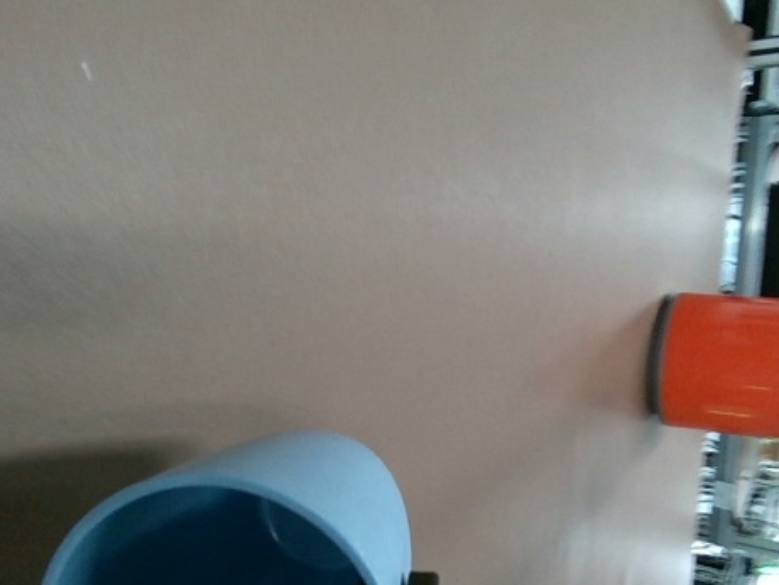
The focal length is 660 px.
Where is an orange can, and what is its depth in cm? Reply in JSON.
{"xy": [740, 364], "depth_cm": 78.0}
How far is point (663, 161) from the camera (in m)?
0.791
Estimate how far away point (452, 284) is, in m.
0.393
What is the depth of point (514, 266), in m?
0.466
